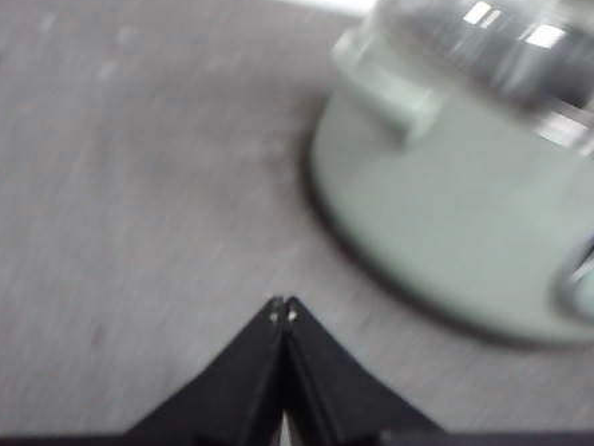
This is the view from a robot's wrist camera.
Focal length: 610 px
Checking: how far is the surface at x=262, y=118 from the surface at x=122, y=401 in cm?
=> 29.4 centimeters.
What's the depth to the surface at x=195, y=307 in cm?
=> 31.8 centimeters.
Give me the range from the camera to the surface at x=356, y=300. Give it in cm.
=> 36.0 centimeters.
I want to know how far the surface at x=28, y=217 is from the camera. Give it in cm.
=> 32.9 centimeters.
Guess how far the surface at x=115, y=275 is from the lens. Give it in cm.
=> 31.7 centimeters.
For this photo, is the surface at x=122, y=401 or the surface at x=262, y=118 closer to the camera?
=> The surface at x=122, y=401.
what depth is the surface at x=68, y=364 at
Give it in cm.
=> 26.9 centimeters.
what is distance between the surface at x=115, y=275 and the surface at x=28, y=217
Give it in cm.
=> 6.1 centimeters.
